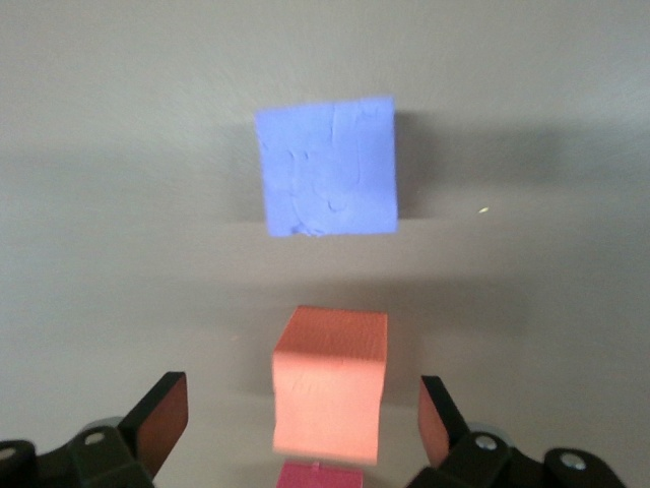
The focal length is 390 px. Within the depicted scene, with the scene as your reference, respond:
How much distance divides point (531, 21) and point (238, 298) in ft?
0.775

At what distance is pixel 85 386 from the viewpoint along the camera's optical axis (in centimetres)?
31.1

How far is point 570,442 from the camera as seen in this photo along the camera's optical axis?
26.2 centimetres

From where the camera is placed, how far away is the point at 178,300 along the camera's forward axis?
0.278m

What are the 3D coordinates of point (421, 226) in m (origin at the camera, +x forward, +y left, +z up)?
(0.239, -0.057, 0.013)

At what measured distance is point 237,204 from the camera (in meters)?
0.253

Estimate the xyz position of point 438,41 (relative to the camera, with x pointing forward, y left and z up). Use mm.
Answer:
(211, -59, 112)

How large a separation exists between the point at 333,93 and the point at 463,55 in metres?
0.073

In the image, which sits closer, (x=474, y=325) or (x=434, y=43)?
(x=434, y=43)

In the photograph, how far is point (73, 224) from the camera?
0.897 feet

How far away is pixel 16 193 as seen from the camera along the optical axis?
273mm

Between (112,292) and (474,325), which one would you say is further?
(112,292)

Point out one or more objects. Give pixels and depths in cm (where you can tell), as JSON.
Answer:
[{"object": "pinkish-red cube", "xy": [317, 476]}, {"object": "purple cube", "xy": [327, 168], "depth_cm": 18.0}, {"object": "orange block", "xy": [330, 390], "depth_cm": 21.0}]

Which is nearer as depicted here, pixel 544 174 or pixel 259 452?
pixel 544 174

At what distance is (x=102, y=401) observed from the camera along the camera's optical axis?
313 mm

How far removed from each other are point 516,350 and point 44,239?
1.095 feet

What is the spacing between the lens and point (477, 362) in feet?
0.843

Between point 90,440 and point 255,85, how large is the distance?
0.641 feet
